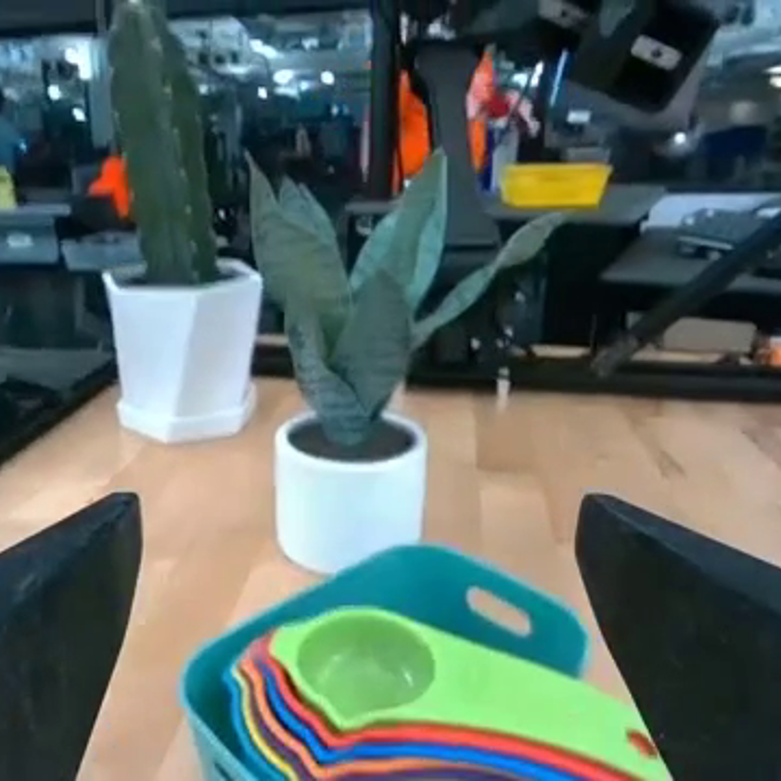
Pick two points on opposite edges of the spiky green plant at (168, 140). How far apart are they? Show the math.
Actual size ≈ 6.6 cm
Edge pixels: (123, 146), (203, 137)
Size in the image = sqrt((203 - 123)^2 + (146 - 137)^2) = 81 px
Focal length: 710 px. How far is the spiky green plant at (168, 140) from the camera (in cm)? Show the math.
Distance = focal length * actual size / size in the image = 710 * 6.6 / 81 = 57.9 cm
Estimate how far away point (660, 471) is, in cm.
56.7
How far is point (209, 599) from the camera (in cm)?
41.6
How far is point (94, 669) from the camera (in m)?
0.088
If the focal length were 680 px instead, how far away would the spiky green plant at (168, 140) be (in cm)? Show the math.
Distance = focal length * actual size / size in the image = 680 * 6.6 / 81 = 55.4 cm
